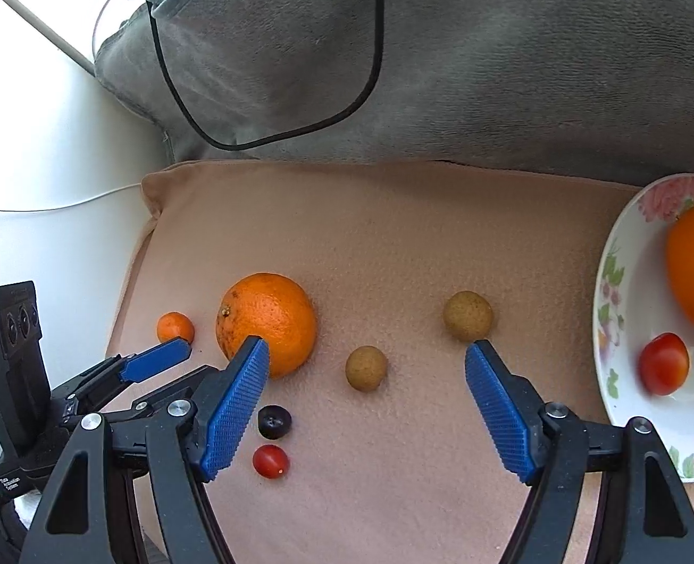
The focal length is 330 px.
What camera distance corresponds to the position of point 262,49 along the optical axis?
140 millimetres

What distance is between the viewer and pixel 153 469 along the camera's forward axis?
5.2 centimetres

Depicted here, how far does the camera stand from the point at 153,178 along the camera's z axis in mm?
328

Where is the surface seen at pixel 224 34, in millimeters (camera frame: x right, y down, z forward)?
(-67, -128, 127)

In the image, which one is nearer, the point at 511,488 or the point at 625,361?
the point at 625,361

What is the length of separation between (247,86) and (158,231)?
0.25m

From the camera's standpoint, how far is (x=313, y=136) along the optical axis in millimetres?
234

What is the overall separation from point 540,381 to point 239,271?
242 mm

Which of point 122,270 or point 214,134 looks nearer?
point 214,134

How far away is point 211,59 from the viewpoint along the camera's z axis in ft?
0.50

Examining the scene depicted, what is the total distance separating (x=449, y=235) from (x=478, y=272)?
31mm

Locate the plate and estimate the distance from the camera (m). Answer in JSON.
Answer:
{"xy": [623, 401], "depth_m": 0.110}

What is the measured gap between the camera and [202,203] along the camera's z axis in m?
0.33

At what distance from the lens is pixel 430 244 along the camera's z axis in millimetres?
204

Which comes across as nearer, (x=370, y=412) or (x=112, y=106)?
(x=370, y=412)

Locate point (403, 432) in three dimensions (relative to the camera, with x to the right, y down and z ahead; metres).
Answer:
(0.033, 0.091, 0.179)

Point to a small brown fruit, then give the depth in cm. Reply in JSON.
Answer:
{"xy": [366, 366], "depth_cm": 18.1}

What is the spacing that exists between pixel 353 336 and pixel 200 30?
0.679 ft

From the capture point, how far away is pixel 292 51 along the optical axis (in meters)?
0.14
